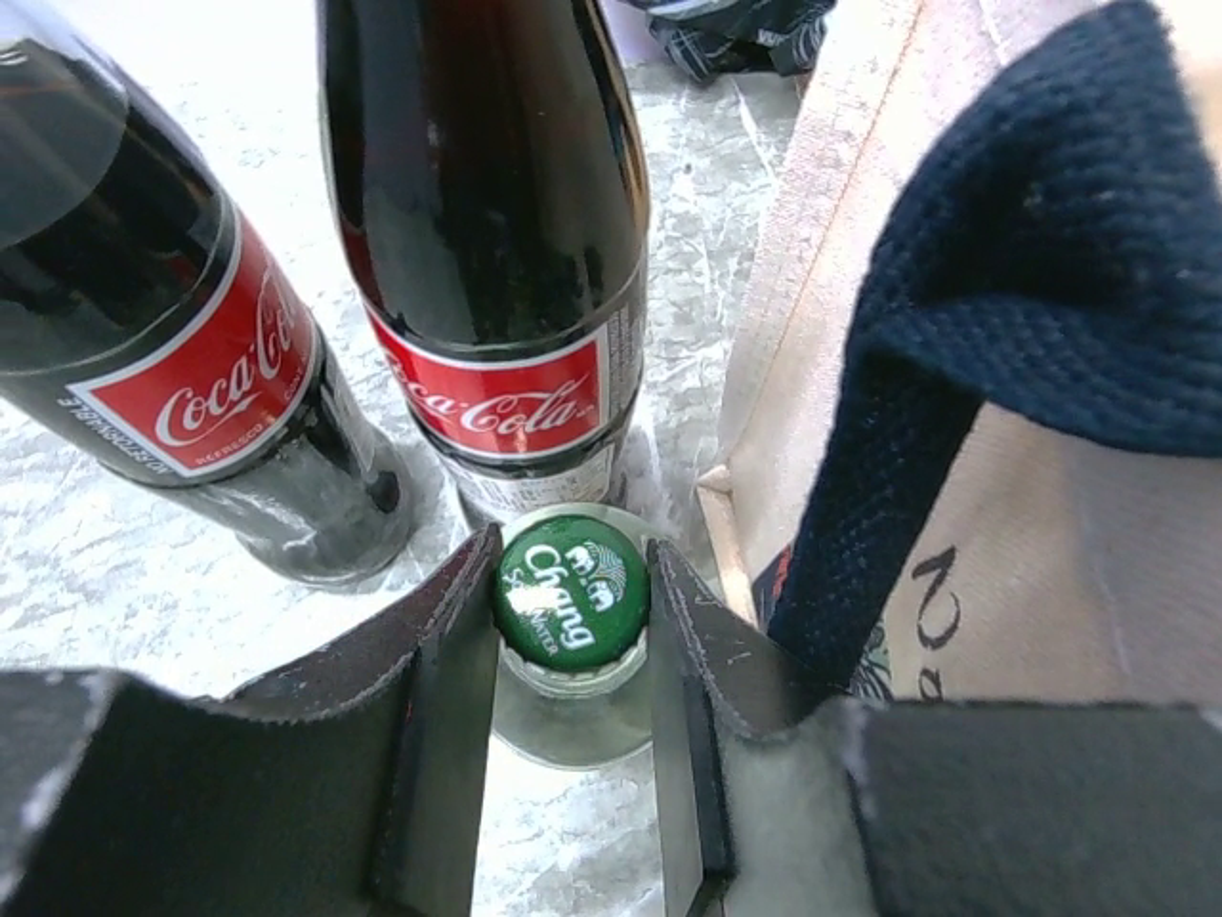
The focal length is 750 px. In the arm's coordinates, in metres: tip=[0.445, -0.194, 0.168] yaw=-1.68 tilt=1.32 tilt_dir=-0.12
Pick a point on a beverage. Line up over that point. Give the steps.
Beverage: at (485, 167)
Spot straight below the gripper: (578, 552)
Offset right in the image: about -0.015 m
Offset up in the image: about 0.039 m
Image right, in the arm's axes = (cos(yaw), sin(yaw)) = (cos(-1.68), sin(-1.68)) = (-0.109, -0.994)
Image up, in the arm's axes = (-sin(yaw), cos(yaw)) = (0.994, -0.109)
Move = offset right * image right + offset up * image up = -0.015 * (-0.109, -0.994) + 0.039 * (0.994, -0.109) = (0.040, 0.011) m
Goal = tip + move = (0.445, -0.194) + (0.040, 0.011) = (0.485, -0.183) m
Distance to move = sqrt(0.040^2 + 0.011^2) = 0.041 m
Lined up before moving (within 0.02 m)? 0.041 >= 0.02, so no
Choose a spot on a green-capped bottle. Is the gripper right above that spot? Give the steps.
Green-capped bottle: at (575, 574)
Spot straight below the gripper: (578, 552)
Offset right in the image: about 0.000 m
Offset up in the image: about -0.010 m
Image right, in the arm's axes = (cos(yaw), sin(yaw)) = (cos(-1.68), sin(-1.68)) = (-0.109, -0.994)
Image up, in the arm's axes = (-sin(yaw), cos(yaw)) = (0.994, -0.109)
Move = offset right * image right + offset up * image up = 0.000 * (-0.109, -0.994) + (-0.010) * (0.994, -0.109) = (-0.010, 0.001) m
Goal = tip + move = (0.445, -0.194) + (-0.010, 0.001) = (0.435, -0.193) m
Distance to move = sqrt((-0.010)^2 + 0.001^2) = 0.010 m
Lined up (within 0.02 m)? 0.010 < 0.02, so yes
